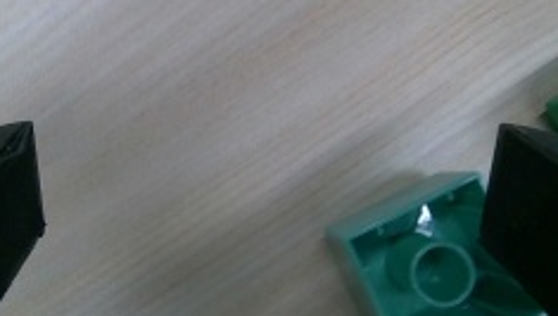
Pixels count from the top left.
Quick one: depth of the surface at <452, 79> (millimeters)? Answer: That's 135 mm.
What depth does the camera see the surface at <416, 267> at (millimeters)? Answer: Roughly 119 mm.
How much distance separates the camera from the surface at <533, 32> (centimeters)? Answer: About 13.8 cm from the camera.
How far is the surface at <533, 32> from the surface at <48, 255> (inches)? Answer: Approximately 5.3 in.
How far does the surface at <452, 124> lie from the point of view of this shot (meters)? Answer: 0.135 m.
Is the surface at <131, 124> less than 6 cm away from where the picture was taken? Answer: No.
